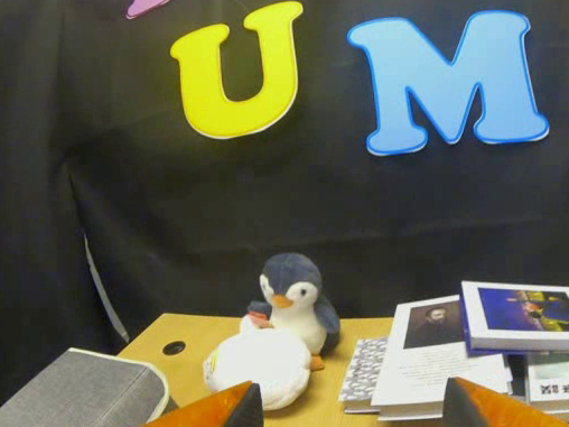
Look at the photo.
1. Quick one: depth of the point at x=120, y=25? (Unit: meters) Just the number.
0.897
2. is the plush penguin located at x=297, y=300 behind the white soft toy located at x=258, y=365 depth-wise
Yes
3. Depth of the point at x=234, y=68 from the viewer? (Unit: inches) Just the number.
30.6
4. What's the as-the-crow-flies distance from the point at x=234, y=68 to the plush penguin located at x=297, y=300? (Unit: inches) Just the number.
23.2
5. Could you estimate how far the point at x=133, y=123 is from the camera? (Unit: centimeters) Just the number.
93.6
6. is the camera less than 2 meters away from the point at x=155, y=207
Yes
